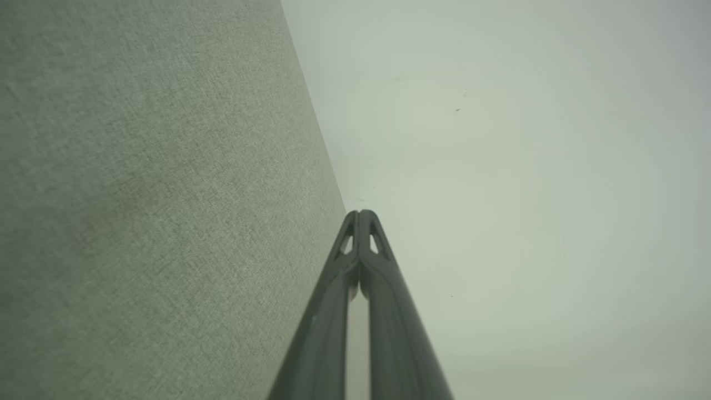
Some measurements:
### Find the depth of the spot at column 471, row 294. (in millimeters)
811 mm

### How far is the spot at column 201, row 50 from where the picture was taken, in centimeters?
21.4 cm

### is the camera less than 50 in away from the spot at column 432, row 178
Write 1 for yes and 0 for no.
1

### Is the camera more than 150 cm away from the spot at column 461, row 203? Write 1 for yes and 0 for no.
0

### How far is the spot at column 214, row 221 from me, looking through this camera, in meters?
0.202 m

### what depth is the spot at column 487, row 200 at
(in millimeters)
650 mm

